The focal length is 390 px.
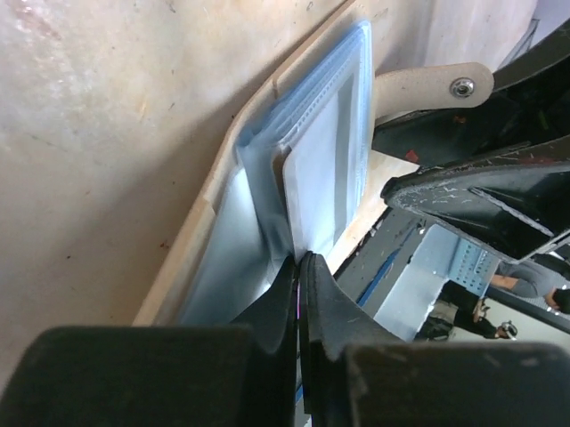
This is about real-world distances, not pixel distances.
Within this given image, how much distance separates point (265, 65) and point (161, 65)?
1.38 inches

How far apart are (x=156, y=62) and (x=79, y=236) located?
0.130 ft

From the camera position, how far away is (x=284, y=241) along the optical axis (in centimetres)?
13.0

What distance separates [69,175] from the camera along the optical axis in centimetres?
7.6

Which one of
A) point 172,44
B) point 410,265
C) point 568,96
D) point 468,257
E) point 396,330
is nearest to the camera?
point 172,44

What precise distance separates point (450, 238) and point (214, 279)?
0.608 m

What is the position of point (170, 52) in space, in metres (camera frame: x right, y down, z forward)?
(-0.024, -0.034, 0.083)

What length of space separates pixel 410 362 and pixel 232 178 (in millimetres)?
79

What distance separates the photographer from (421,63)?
0.215 meters

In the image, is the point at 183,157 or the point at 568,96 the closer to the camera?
the point at 183,157

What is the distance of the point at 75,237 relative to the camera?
3.21 inches

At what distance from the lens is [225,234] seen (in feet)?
0.359

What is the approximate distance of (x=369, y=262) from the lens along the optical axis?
0.276 meters

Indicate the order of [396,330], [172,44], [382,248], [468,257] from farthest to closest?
[468,257] → [396,330] → [382,248] → [172,44]

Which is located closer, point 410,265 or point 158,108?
point 158,108

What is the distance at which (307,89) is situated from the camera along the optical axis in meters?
0.115

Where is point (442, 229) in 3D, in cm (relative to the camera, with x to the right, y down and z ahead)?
(21.4, 2.2, 51.2)

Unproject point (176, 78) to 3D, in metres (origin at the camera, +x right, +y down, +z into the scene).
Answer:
(-0.024, -0.030, 0.087)

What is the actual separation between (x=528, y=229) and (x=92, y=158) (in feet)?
0.632

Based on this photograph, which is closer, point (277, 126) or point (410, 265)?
point (277, 126)

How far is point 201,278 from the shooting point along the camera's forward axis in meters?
0.106

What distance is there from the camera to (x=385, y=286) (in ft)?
1.088

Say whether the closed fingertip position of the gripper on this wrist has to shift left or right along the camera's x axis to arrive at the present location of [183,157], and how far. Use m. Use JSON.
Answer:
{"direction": "left", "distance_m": 0.033}

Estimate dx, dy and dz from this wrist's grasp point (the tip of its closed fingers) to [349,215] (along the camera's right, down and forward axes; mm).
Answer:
(23, -18, 35)

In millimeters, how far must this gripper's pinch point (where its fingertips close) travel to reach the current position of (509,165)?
93

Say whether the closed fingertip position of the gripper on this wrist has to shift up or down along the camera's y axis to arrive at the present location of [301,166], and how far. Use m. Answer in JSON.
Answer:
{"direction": "up", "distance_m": 0.033}

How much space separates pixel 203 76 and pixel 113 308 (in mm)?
61
